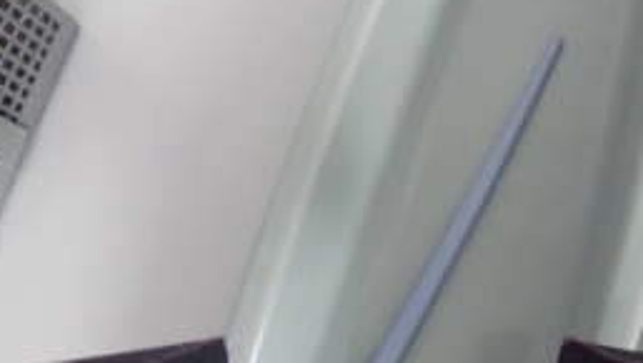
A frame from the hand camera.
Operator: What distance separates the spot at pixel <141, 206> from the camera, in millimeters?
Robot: About 219 mm.
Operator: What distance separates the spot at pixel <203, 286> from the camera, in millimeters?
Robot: About 198 mm.
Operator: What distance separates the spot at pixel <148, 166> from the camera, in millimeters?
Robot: About 224 mm.
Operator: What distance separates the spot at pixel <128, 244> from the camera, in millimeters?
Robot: About 216 mm.
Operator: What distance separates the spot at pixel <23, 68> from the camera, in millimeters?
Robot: About 239 mm.
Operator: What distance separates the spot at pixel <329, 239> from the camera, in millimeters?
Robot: About 154 mm.
